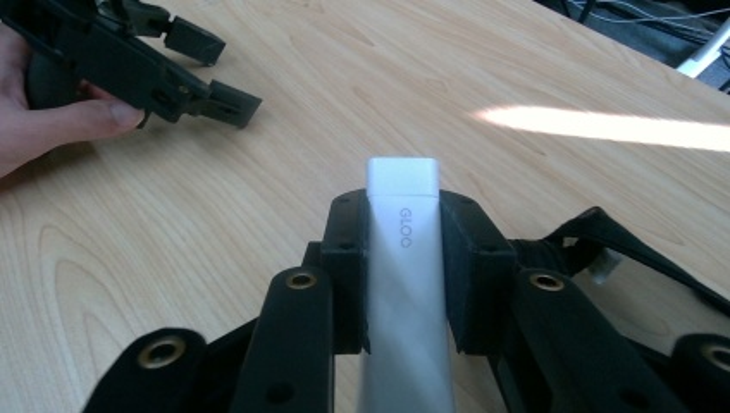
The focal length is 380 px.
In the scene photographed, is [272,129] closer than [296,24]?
Yes

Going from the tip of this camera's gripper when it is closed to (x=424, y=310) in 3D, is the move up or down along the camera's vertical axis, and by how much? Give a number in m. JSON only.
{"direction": "down", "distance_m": 0.019}

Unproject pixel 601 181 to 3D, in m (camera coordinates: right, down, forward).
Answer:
(0.164, -0.017, 0.257)

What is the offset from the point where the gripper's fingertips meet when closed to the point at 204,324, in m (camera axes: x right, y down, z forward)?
(-0.090, 0.053, 0.076)

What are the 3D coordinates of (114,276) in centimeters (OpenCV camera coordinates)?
(-13.5, 3.8, 20.1)

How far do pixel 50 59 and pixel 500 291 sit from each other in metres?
0.26

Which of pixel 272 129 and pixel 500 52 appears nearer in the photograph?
pixel 272 129

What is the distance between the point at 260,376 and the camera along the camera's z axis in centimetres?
5.1

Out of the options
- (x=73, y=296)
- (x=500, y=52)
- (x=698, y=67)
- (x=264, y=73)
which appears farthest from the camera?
(x=698, y=67)

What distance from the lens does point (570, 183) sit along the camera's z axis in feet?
0.84

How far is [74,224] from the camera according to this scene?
0.714 feet

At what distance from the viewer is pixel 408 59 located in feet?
1.08

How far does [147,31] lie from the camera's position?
0.26m

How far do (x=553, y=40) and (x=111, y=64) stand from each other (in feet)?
1.20

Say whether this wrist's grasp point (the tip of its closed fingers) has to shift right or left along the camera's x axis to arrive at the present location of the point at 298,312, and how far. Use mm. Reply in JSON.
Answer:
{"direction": "left", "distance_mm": 20}

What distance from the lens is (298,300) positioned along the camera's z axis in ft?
0.22

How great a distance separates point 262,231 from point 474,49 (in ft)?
0.84

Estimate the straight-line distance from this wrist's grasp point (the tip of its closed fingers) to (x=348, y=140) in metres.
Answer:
0.17

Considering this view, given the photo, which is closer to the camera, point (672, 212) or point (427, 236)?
point (427, 236)

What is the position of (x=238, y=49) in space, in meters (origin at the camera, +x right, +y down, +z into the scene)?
(-0.111, -0.138, 0.327)

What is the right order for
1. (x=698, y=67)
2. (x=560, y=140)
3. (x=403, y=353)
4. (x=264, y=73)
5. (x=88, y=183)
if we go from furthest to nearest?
(x=698, y=67) > (x=264, y=73) > (x=560, y=140) > (x=88, y=183) > (x=403, y=353)

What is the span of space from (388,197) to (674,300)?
0.672ft

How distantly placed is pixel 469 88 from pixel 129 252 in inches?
10.60

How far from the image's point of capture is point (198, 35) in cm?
28.7

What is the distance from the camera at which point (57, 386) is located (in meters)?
0.17

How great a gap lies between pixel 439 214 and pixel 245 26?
0.33m

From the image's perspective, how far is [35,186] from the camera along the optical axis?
0.23 meters
